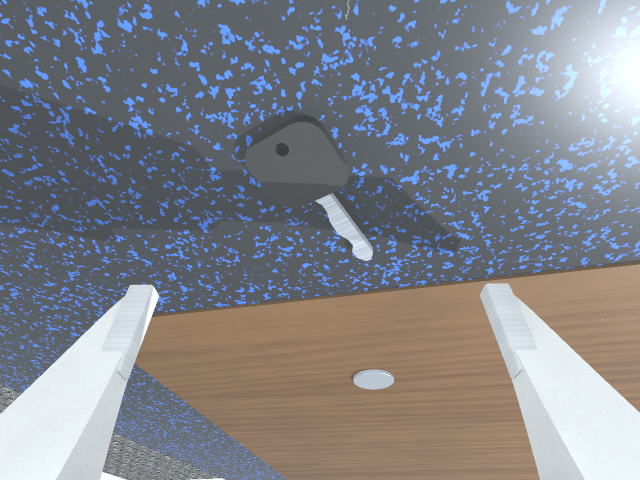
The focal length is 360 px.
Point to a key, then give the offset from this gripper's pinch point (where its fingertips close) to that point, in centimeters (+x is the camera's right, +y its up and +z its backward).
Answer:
(305, 173), offset (-0.4, 3.6, 1.6)

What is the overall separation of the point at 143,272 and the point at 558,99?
0.150 m

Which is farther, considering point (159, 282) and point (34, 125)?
point (159, 282)

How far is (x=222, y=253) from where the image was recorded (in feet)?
0.449

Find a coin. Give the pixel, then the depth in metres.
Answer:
[373,379], 0.204 metres

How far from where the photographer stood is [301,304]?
15.7 cm

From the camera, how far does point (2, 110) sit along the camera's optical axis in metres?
0.098

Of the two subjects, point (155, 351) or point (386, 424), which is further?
point (386, 424)

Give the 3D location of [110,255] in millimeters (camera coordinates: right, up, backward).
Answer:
(-80, -6, -140)

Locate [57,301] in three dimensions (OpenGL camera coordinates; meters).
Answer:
(-0.119, -0.028, -0.165)

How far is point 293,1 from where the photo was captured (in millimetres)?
77

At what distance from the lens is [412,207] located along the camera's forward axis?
11.7 centimetres

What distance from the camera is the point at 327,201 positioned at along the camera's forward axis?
0.113 metres

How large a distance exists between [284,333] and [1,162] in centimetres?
12.3

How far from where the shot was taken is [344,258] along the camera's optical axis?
0.447ft

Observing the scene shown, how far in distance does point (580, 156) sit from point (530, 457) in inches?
12.30

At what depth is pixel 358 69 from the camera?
87 mm

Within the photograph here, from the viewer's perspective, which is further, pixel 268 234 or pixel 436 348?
pixel 436 348

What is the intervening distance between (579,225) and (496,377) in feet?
0.377
